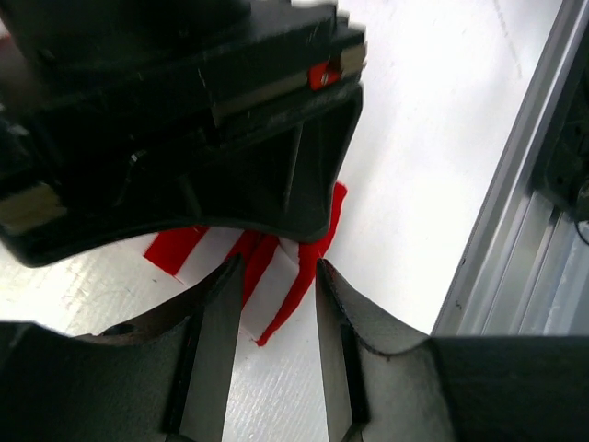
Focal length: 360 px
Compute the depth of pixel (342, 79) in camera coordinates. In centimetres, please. About 9.9 cm
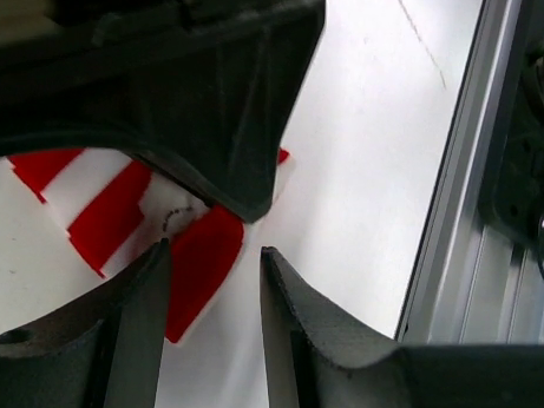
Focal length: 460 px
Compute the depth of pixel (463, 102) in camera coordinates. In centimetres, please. About 26.6 cm
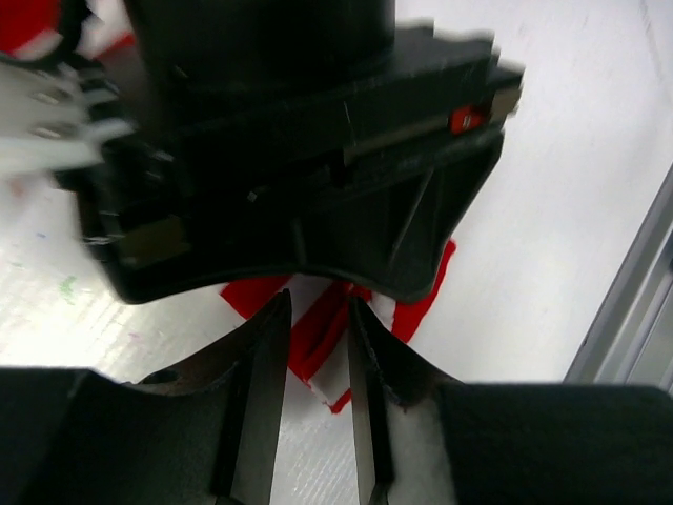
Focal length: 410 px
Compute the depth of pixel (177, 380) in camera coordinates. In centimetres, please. About 7.2 cm
